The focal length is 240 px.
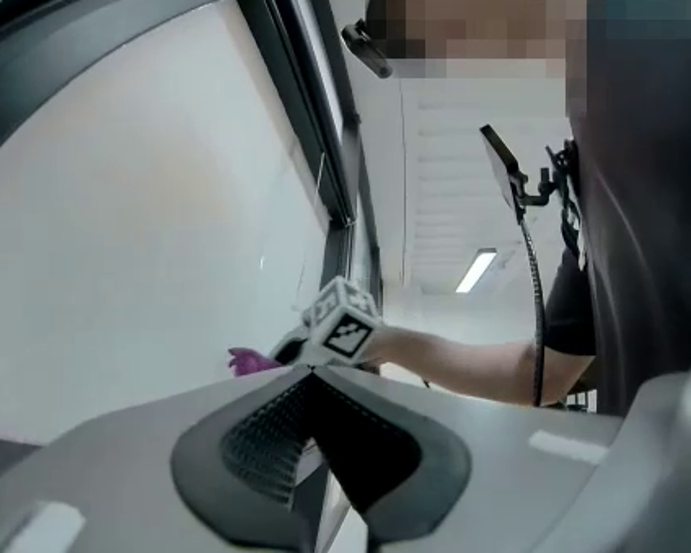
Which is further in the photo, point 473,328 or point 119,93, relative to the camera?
point 473,328

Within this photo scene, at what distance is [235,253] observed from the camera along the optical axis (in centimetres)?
39.7

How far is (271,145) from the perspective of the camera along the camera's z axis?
50.7cm

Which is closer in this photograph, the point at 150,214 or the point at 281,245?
the point at 150,214

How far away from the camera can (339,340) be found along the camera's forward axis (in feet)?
1.04

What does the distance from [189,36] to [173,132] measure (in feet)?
0.57

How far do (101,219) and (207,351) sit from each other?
0.23 meters

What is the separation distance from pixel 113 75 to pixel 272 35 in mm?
378

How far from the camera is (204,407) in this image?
0.223 feet

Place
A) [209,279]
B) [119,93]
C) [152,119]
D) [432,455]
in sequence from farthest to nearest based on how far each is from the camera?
1. [209,279]
2. [152,119]
3. [119,93]
4. [432,455]

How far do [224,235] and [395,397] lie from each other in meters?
0.37

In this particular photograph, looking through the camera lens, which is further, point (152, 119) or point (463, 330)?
point (463, 330)

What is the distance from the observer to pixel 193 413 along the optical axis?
0.06 meters

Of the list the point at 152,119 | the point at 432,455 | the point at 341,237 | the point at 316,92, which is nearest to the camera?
the point at 432,455

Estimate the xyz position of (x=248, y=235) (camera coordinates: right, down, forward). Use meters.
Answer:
(-0.183, -0.076, 0.436)

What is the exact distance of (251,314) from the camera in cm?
45.1

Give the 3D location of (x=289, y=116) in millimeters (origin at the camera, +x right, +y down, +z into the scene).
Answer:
(-139, -419, 553)

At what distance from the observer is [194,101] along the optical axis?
0.27 meters

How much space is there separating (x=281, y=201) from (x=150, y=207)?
0.37 meters

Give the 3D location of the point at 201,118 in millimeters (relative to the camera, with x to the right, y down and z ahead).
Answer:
(-211, -237, 284)

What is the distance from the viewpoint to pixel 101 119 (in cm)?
14.3

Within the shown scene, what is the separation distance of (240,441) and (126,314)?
9.36 inches

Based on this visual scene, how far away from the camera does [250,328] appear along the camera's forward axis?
44.4 centimetres
